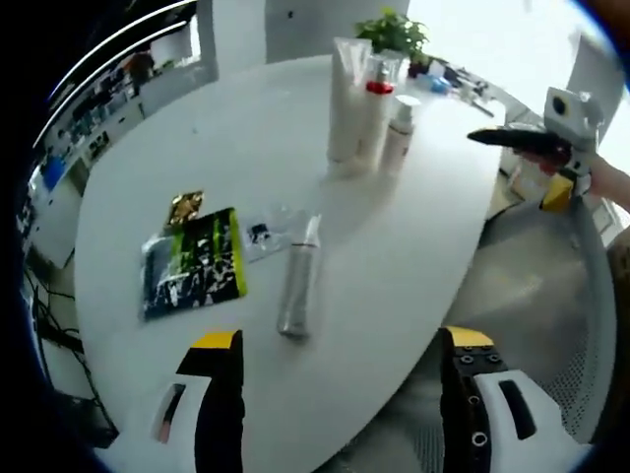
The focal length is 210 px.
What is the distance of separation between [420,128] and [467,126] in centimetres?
22.5

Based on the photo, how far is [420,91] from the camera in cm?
59.1

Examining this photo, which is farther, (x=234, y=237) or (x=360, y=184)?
(x=360, y=184)

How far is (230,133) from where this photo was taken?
1.125ft

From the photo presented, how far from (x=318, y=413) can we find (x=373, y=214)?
224mm

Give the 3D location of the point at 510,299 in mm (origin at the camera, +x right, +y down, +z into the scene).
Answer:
(230, 74, 194)

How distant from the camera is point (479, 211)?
270 mm

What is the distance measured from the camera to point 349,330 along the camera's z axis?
0.589 feet

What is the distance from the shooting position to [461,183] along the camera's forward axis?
0.30 meters

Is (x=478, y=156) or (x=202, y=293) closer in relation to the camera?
(x=202, y=293)

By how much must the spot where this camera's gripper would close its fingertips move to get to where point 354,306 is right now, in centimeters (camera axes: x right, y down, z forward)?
(2.1, 1.1, 6.7)

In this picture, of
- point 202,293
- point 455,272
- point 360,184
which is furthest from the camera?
point 360,184

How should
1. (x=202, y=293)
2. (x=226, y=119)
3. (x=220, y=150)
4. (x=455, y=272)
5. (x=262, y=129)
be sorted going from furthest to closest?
(x=226, y=119)
(x=262, y=129)
(x=220, y=150)
(x=455, y=272)
(x=202, y=293)

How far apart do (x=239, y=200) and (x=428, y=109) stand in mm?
568

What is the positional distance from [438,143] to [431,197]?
18.6cm

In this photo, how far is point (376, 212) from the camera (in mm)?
252

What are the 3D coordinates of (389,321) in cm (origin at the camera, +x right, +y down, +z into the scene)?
(5.2, 7.6, 18.5)

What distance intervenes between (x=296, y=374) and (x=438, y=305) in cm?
15.6

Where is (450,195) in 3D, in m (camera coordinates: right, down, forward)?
(0.177, -0.072, 0.281)

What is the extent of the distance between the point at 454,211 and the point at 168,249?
0.39m

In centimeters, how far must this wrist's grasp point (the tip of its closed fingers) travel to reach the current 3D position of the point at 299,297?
4.9

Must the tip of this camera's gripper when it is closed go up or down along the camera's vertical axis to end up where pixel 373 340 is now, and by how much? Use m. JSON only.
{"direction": "down", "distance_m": 0.040}

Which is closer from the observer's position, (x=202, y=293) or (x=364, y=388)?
(x=364, y=388)

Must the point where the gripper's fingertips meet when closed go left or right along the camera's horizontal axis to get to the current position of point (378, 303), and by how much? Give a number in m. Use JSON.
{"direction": "right", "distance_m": 0.045}

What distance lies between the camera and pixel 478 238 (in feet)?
0.80

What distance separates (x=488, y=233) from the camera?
25.6 centimetres

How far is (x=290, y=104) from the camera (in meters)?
0.42
